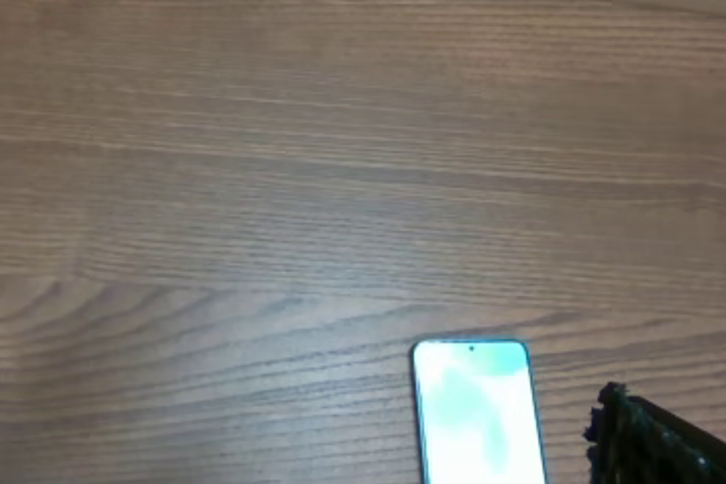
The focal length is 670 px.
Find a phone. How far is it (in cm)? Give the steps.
Pixel: (478, 413)
Endpoints: (422, 454), (540, 443)
Apparent size = √((540 − 422)² + (454 − 443)²) = 119 px
Real size ≈ 7.5 cm
Distance from the camera = focal length × real size ÷ apparent size = 670 × 7.5 ÷ 119 = 42.2 cm
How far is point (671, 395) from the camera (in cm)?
43.2
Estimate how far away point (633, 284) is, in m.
0.454
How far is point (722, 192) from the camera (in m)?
0.490
